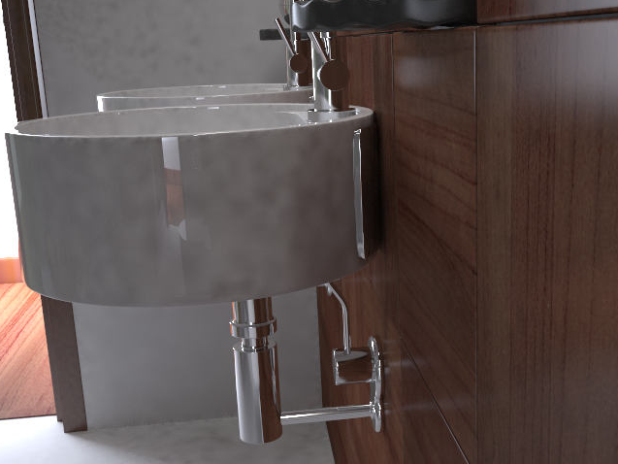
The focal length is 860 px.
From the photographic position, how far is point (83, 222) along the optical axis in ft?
2.79

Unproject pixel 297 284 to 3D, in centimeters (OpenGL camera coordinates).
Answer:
(-1, -5, -88)

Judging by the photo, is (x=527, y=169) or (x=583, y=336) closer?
(x=583, y=336)

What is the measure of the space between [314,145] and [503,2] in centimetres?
40

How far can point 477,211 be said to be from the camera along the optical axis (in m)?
0.57

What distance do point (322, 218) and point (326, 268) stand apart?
0.17 ft

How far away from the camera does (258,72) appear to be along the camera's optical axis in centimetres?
209

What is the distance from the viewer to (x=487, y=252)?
1.80 ft

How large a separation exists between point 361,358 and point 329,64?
1.20ft

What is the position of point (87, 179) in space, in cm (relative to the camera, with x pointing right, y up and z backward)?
(-21, 5, -84)

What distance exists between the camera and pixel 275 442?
211 centimetres

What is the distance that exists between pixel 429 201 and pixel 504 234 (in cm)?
22

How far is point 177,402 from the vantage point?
225 centimetres

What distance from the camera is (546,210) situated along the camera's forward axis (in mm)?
430

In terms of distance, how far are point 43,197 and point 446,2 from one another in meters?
0.47

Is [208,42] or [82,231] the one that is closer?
[82,231]

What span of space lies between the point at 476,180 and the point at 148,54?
5.32 ft

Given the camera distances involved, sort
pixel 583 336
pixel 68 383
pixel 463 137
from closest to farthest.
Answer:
pixel 583 336 → pixel 463 137 → pixel 68 383

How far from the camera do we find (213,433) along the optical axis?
7.15ft

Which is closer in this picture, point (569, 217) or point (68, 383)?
point (569, 217)

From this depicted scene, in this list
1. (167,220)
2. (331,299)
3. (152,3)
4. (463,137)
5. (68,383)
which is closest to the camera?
(463,137)

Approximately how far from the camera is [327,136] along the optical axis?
88 cm

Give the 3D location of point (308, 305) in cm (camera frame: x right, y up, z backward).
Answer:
(0, -19, -222)
